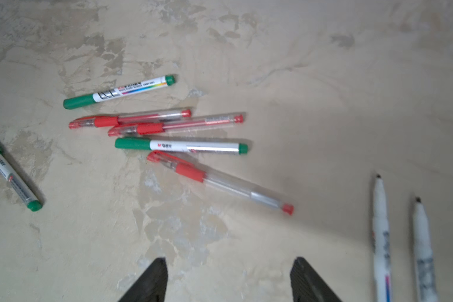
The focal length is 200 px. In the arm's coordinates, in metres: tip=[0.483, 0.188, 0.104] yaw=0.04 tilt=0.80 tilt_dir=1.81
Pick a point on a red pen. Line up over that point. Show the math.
Red pen: at (168, 114)
Where the gripper would land: (246, 251)
Error right in the image: about -0.079 m
Error up in the image: about 0.126 m
Image right, in the arm's axes = (cos(yaw), sin(yaw)) = (cos(0.04), sin(0.04)) = (0.999, 0.040)
Image up, in the arm's axes = (-sin(yaw), cos(yaw)) = (-0.040, 0.999)
Move = error right * image right + error up * image up = -0.079 * (0.999, 0.040) + 0.126 * (-0.040, 0.999) = (-0.084, 0.123) m
New position = tip + move = (0.483, 0.188) + (-0.084, 0.123) = (0.399, 0.311) m
Distance to move = sqrt((-0.084)^2 + 0.123^2) = 0.149 m
Lined up before moving (within 0.02 m)? 0.149 >= 0.02, so no
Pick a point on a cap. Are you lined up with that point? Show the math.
Cap: at (123, 143)
Where the gripper would land: (246, 251)
Error right in the image: about -0.126 m
Error up in the image: about 0.099 m
Image right, in the arm's axes = (cos(yaw), sin(yaw)) = (cos(0.04), sin(0.04)) = (0.999, 0.040)
Image up, in the arm's axes = (-sin(yaw), cos(yaw)) = (-0.040, 0.999)
Move = error right * image right + error up * image up = -0.126 * (0.999, 0.040) + 0.099 * (-0.040, 0.999) = (-0.130, 0.094) m
New position = tip + move = (0.483, 0.188) + (-0.130, 0.094) = (0.353, 0.282) m
Distance to move = sqrt((-0.130)^2 + 0.094^2) = 0.160 m
Lined up (within 0.02 m)? 0.160 >= 0.02, so no
